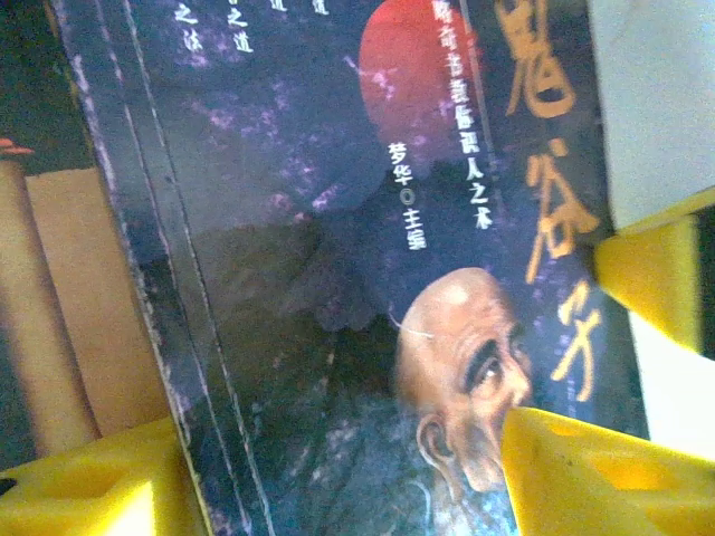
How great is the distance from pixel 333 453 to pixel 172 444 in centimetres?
3.0

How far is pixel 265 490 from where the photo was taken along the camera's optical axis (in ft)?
0.256

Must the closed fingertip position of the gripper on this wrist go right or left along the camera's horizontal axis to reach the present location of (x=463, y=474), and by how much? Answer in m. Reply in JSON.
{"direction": "right", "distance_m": 0.023}

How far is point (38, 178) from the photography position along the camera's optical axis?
88mm

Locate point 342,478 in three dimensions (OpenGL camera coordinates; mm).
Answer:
(-3, -42, -86)

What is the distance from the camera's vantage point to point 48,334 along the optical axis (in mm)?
90

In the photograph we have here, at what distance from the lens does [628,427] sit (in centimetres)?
14.3

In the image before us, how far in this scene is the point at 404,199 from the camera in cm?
9.6

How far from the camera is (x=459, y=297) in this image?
103 mm

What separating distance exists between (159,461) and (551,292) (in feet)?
0.340

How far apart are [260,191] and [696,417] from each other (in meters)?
0.199

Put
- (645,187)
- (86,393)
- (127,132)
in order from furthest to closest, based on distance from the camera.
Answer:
(645,187)
(86,393)
(127,132)

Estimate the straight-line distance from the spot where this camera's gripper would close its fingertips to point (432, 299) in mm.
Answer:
32

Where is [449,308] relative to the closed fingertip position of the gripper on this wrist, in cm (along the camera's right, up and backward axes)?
(2.0, 2.5, -0.8)

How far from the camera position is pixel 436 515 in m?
0.098

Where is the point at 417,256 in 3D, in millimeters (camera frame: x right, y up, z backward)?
(13, 2, -97)

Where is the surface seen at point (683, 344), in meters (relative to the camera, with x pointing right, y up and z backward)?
(0.082, -0.020, -0.110)

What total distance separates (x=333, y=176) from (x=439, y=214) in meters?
0.028

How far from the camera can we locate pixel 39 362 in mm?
89

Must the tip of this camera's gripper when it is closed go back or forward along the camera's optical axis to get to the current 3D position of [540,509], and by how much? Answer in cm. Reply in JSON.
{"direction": "back", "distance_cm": 1.8}

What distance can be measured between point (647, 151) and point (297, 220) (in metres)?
0.151

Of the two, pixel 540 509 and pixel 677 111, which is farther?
pixel 677 111

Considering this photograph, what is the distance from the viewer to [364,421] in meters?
0.089

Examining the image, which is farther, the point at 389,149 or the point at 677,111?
the point at 677,111

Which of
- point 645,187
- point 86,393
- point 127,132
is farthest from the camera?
point 645,187

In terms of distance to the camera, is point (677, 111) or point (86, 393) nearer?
point (86, 393)

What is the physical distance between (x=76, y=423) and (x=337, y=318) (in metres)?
0.061
